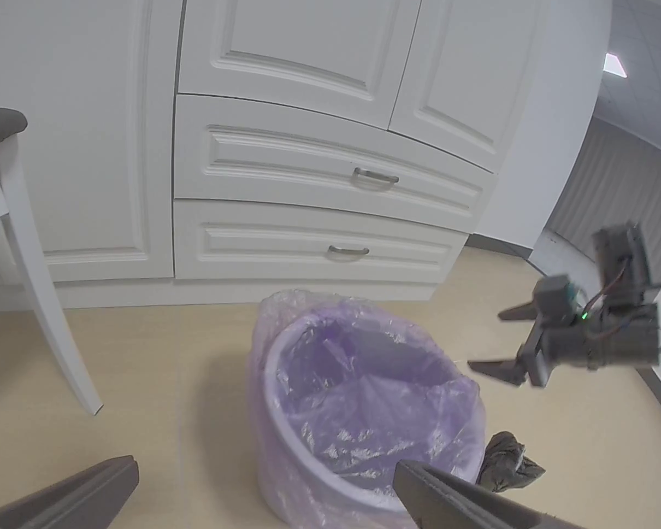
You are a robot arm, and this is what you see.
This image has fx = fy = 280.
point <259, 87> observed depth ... 0.444 meters
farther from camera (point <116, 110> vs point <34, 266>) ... Point <116, 110>
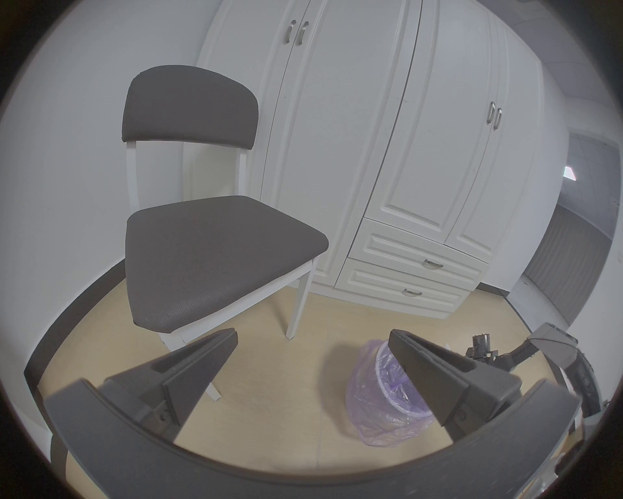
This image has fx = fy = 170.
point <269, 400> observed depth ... 0.395 meters
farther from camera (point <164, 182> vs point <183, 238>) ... Point <164, 182>
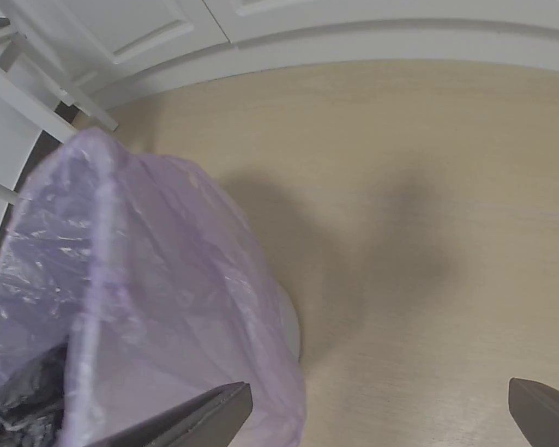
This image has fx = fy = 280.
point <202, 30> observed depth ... 0.484 meters
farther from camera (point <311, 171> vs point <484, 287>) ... Point <311, 171>
